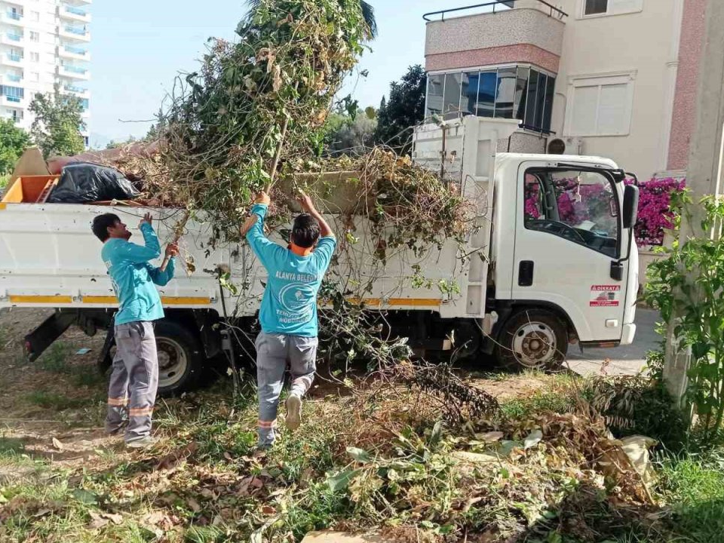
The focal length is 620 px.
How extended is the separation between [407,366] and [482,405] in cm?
58

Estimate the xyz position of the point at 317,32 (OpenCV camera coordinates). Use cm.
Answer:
(-32, -171, 445)

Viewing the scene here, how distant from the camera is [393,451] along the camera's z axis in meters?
3.69

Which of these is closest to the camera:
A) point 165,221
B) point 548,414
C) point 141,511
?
point 141,511

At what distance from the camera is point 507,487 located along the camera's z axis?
322 cm

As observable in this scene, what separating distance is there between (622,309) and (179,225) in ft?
13.5

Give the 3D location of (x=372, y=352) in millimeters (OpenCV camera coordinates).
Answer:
(84, 621, 4769)

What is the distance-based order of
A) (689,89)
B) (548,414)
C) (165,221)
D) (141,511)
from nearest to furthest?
1. (141,511)
2. (548,414)
3. (165,221)
4. (689,89)

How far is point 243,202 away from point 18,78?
86.2m

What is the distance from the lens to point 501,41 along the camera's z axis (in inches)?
595

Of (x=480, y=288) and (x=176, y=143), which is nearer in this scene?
(x=176, y=143)

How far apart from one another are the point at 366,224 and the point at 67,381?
3212mm

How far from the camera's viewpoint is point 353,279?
5232 mm

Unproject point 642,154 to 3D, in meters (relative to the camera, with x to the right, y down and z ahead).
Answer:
(6.67, -2.79, 14.69)

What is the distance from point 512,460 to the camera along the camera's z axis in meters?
3.51

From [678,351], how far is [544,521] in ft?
5.87

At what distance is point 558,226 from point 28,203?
4518mm

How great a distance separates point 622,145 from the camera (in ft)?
49.1

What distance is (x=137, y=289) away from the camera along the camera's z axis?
4414 millimetres

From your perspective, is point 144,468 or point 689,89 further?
point 689,89

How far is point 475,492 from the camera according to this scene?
320 cm

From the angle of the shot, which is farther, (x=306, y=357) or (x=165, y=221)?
(x=165, y=221)

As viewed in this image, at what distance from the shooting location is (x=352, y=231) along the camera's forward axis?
5.12 m
